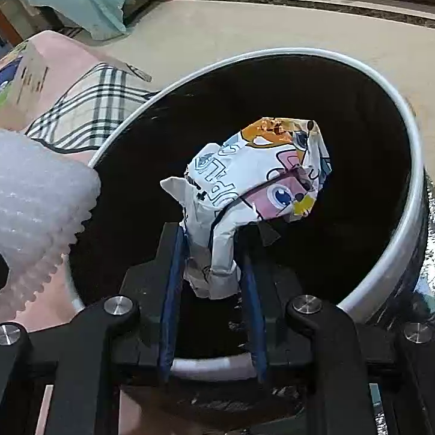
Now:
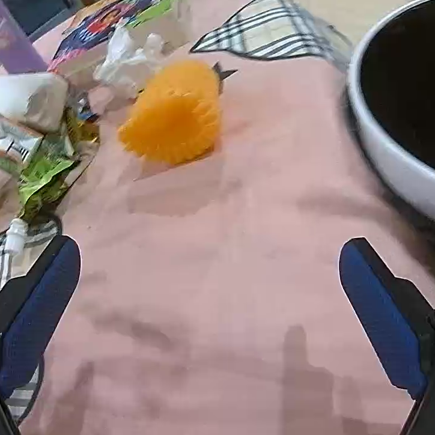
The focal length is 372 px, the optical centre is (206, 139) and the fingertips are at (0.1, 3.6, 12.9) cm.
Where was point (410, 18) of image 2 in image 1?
[175, 100]
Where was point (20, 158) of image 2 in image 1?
out of view
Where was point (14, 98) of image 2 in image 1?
out of view
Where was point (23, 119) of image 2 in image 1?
out of view
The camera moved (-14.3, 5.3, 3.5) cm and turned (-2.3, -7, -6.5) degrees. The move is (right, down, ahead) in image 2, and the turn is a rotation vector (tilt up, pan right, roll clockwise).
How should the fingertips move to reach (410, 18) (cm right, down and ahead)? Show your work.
Match in image 1: (175, 100)
Lens distortion: too large to triangulate
Depth ≈ 22.9 cm
Right of the camera ≈ 14.7 cm
Down from the camera ≈ -8.8 cm
From the fingertips = (right, down, depth) − fingertips = (14.7, -8.8, 22.9) − (0.1, 3.6, 12.9) = (14.6, -12.4, 10.0) cm
Would the fingertips close on that exact spot? no
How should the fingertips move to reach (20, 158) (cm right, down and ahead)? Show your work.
Match in image 1: out of view, so can't triangulate
Depth ≈ 27.9 cm
Right of the camera ≈ -15.4 cm
Down from the camera ≈ 1.6 cm
From the fingertips = (right, down, depth) − fingertips = (-15.4, 1.6, 27.9) − (0.1, 3.6, 12.9) = (-15.5, -2.0, 15.0) cm
Would the fingertips close on that exact spot? no
